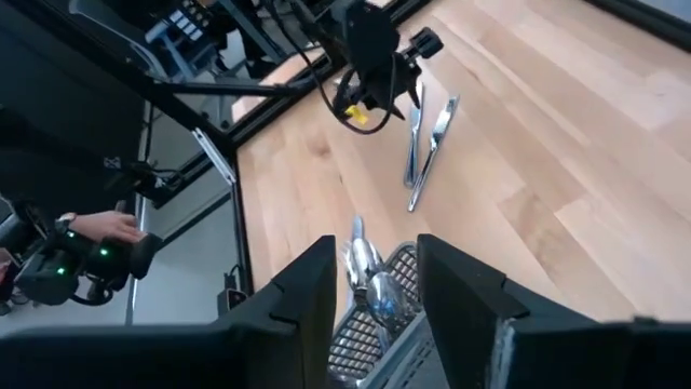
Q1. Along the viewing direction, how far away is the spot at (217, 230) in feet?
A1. 7.3 feet

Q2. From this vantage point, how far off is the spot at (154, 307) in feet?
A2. 7.3 feet

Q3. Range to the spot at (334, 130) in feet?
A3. 2.4 feet

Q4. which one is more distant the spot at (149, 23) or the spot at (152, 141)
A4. the spot at (152, 141)

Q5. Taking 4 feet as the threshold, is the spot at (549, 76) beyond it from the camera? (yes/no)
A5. no

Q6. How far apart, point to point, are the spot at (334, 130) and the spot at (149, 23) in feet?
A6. 6.1 feet

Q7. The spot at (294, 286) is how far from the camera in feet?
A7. 0.2 feet

